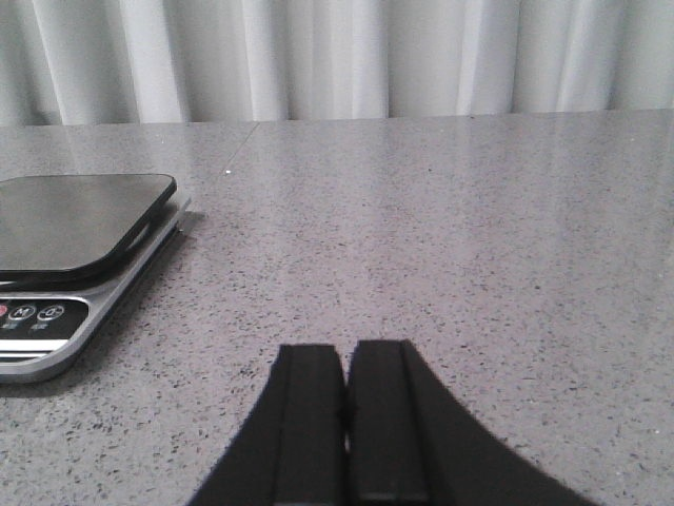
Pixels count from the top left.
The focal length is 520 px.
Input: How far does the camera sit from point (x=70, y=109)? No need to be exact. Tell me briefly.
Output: That's 700 millimetres.
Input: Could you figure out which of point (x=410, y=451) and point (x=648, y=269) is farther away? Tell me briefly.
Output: That's point (x=648, y=269).
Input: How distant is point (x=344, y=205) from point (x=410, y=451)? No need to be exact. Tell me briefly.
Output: About 346 millimetres, straight-line.
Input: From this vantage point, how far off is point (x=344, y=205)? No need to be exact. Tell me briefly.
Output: 417 millimetres.
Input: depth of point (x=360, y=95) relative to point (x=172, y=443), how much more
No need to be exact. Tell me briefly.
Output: Point (x=360, y=95) sits 464 millimetres further back.
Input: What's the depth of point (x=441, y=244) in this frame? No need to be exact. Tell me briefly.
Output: About 351 millimetres from the camera.
